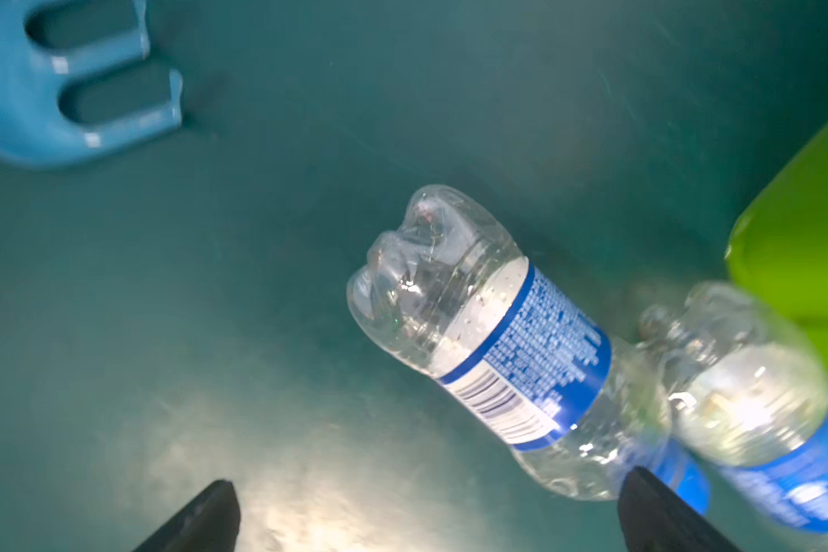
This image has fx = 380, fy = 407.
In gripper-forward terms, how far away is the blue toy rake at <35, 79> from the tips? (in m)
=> Around 0.110 meters.
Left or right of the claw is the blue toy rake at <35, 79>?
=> Left.
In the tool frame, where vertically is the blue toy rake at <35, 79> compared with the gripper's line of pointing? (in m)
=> 0.084 meters up.
